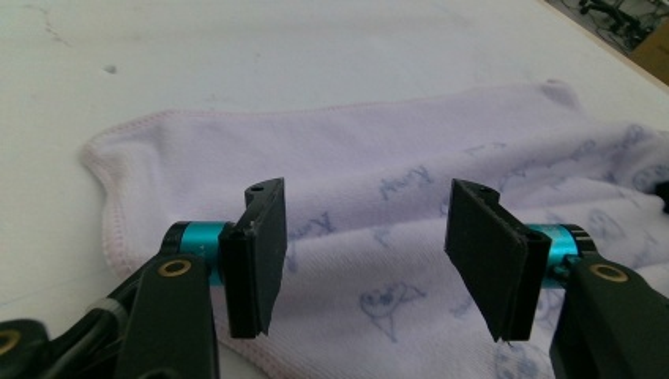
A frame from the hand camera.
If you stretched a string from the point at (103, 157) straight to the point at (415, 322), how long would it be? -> 5.9 in
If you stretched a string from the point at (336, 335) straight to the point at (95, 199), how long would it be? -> 4.4 in
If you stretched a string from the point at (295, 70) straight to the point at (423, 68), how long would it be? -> 4.3 in
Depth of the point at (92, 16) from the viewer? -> 8.1 in
